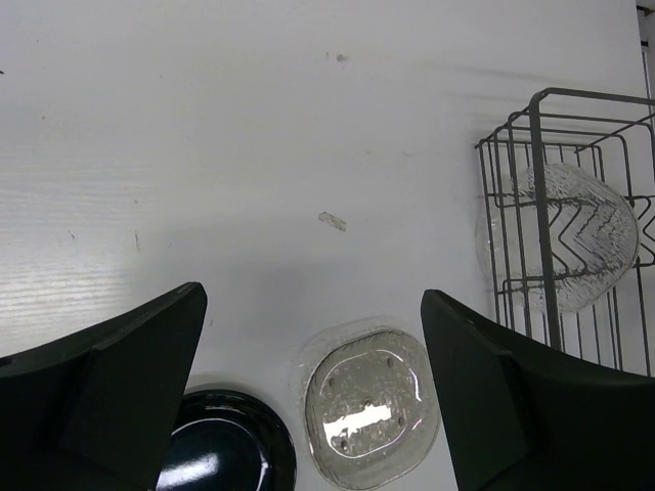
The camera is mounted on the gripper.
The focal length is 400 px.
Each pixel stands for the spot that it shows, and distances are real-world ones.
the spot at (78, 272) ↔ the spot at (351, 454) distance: 29.1 centimeters.
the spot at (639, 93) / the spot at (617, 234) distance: 35.2 centimeters.
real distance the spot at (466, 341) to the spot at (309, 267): 28.3 centimeters.
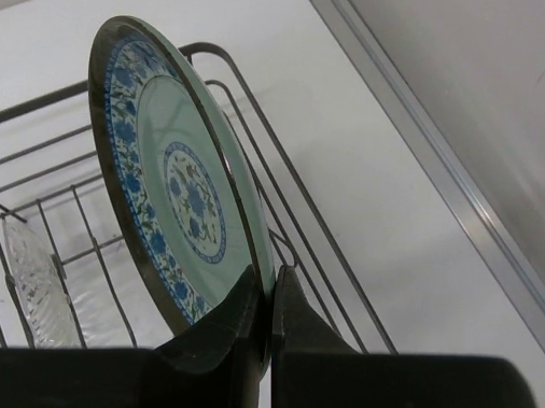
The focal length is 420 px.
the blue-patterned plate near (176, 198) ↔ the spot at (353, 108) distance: 28.4 centimeters.
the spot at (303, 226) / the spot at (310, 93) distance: 14.5 centimeters.
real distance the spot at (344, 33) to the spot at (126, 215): 36.4 centimeters.
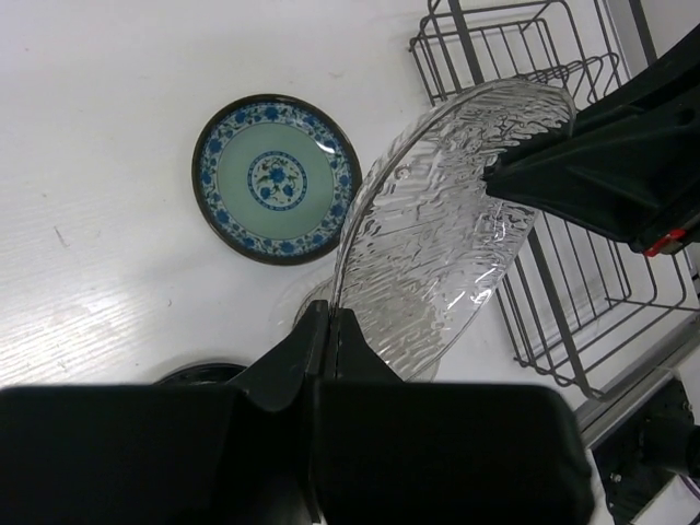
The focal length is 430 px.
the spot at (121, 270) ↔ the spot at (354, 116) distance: 25.2 centimeters.
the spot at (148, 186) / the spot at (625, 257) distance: 58.3 centimeters.
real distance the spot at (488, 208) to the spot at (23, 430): 21.0 centimeters.
